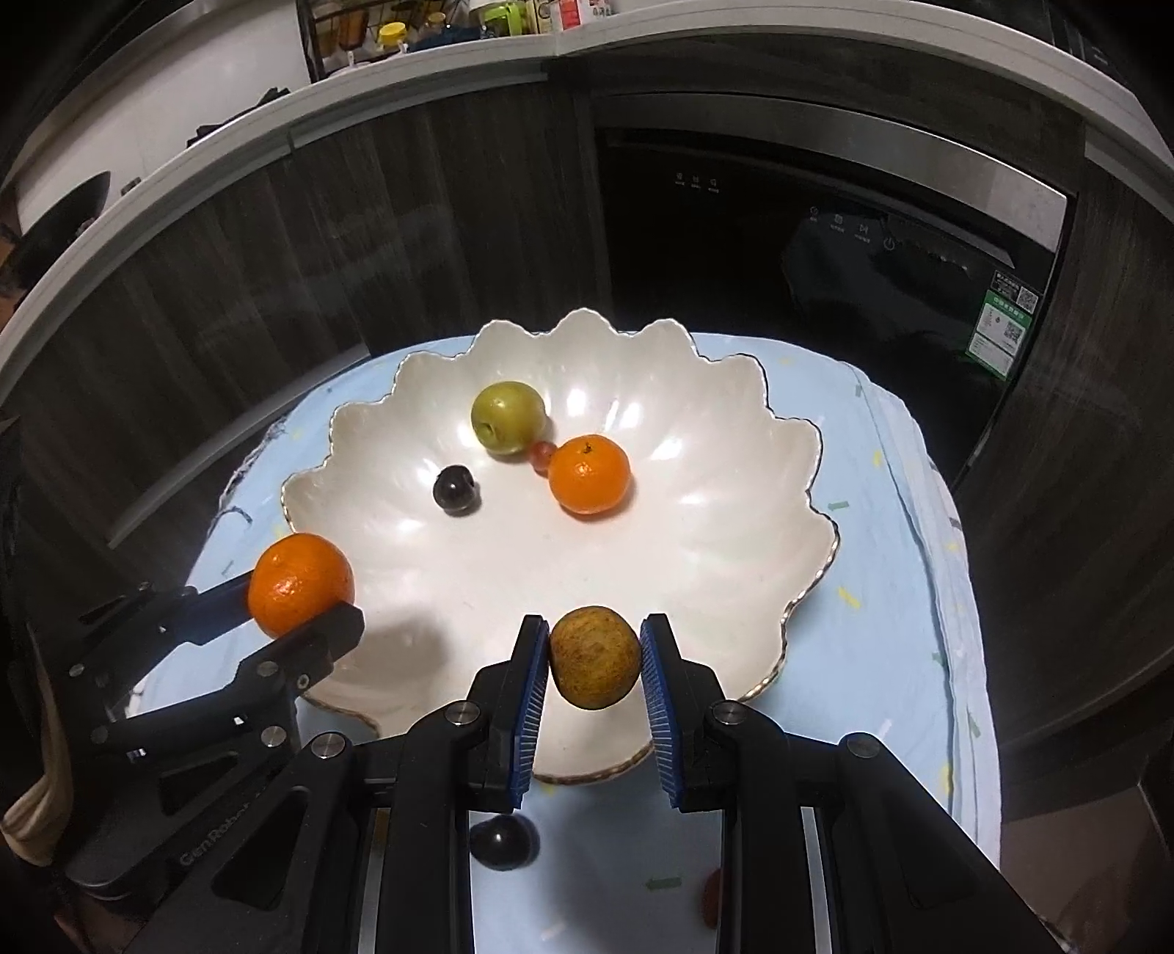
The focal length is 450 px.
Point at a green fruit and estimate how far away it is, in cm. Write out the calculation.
Location: (507, 415)
Edges: (474, 431), (543, 402)
Span in the image = √((543 − 474)² + (431 − 402)²) = 75 px
True span ≈ 4.7 cm
Distance from the camera = focal length × true span / span in the image = 450 × 4.7 / 75 = 28.2 cm
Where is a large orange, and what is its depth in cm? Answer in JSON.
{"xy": [303, 574], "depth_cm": 13.2}
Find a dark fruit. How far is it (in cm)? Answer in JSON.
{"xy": [503, 842], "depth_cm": 14.1}
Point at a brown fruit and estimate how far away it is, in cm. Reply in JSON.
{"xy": [593, 643], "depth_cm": 10.9}
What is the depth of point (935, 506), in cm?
23.3
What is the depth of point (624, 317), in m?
0.715
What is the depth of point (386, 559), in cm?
24.7
